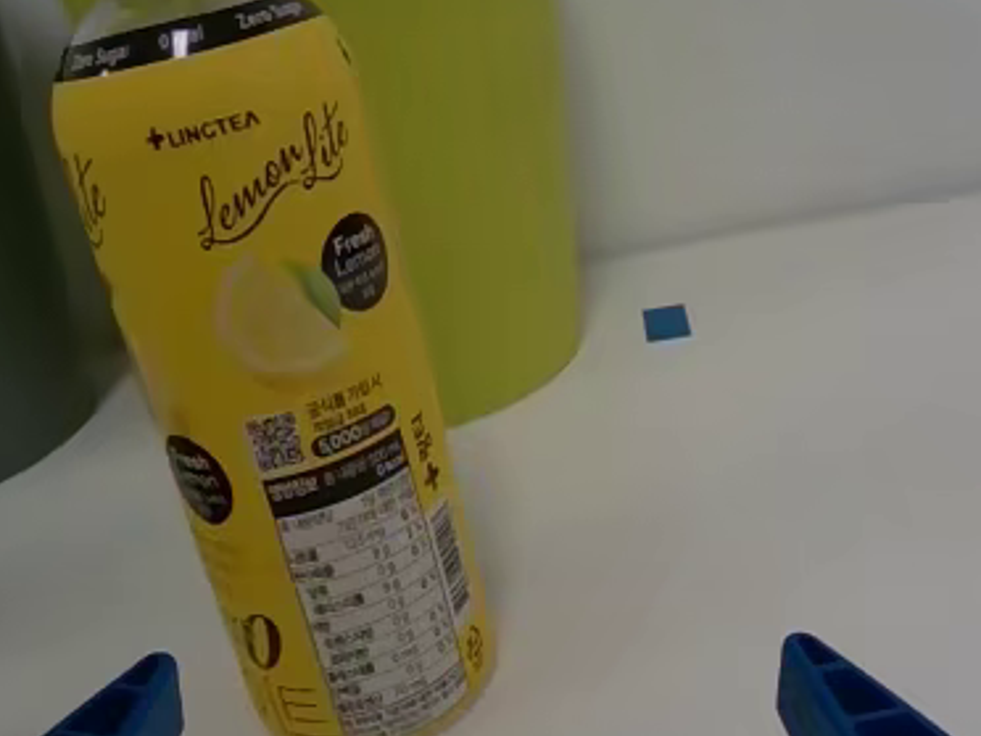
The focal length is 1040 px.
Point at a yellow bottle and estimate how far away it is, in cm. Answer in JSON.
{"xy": [228, 188], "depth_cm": 19.0}
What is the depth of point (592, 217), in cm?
55.6
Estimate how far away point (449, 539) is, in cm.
24.0
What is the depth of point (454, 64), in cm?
35.8
